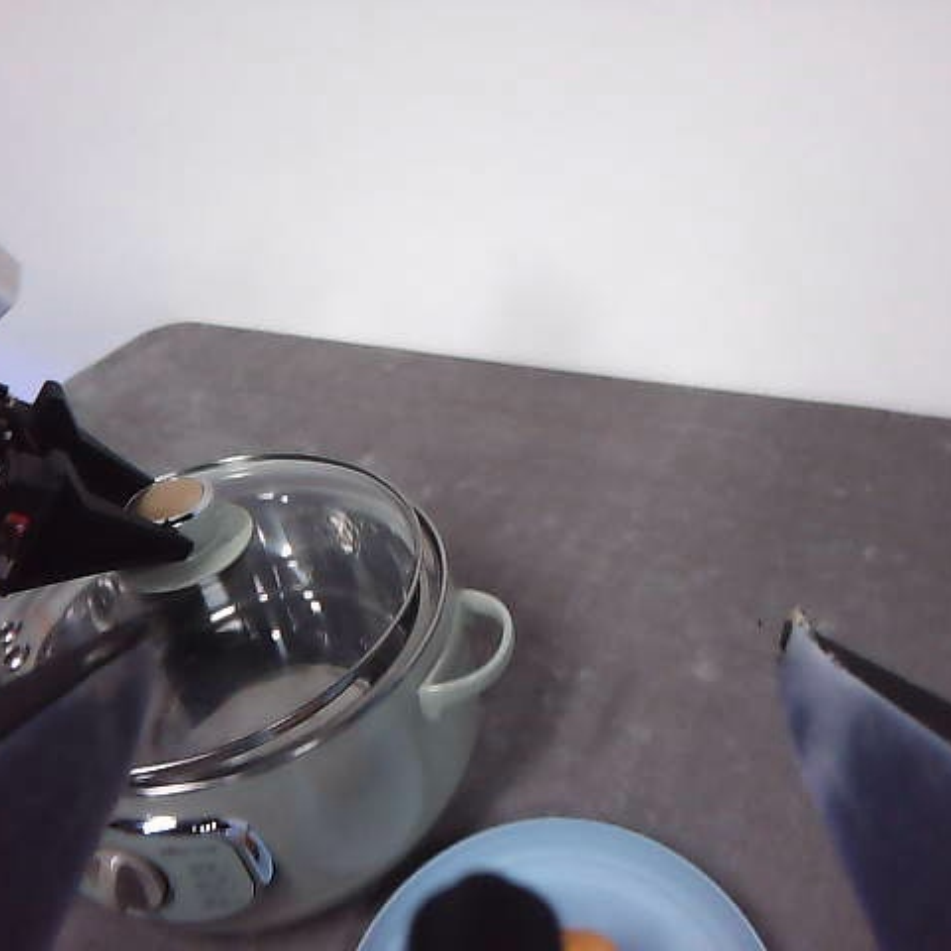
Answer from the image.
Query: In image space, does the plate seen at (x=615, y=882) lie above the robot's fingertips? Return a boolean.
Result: False.
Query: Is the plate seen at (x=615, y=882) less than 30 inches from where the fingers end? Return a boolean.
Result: True
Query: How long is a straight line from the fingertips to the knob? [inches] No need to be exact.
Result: 13 inches.
